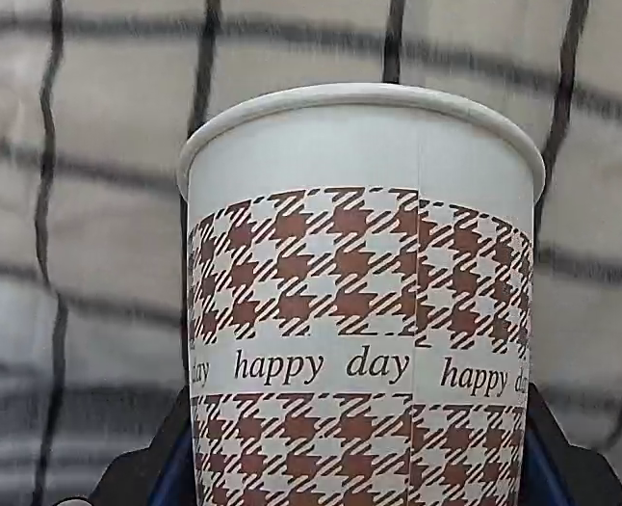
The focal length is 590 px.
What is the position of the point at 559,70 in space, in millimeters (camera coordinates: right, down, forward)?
(74, -55, 161)

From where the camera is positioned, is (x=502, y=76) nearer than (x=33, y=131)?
Yes

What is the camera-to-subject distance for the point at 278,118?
0.290 feet

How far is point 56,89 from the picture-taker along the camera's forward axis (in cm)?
19.6

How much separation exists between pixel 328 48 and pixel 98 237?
0.107 metres

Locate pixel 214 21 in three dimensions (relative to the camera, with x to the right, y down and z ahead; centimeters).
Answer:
(-3.2, -7.3, 17.8)

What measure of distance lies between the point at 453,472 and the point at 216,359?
3.8cm

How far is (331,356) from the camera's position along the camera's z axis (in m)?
0.078

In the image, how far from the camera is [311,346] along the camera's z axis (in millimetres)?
79

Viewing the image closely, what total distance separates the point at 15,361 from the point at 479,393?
0.712ft

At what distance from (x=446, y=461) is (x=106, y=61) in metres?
0.172

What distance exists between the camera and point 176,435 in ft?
0.314

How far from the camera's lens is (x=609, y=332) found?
0.600 feet

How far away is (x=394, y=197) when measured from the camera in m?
0.083

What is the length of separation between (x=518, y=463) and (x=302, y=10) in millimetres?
142

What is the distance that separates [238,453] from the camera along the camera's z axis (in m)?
0.081

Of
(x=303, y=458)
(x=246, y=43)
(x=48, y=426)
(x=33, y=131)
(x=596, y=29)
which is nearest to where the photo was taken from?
(x=303, y=458)

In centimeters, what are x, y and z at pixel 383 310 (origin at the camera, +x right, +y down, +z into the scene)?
(1.0, 0.8, 7.9)

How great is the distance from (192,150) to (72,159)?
122 millimetres

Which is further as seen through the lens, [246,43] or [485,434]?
[246,43]

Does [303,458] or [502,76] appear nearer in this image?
[303,458]

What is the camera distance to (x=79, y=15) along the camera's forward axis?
0.611ft

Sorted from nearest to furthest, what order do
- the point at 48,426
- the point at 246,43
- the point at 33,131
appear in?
1. the point at 246,43
2. the point at 33,131
3. the point at 48,426
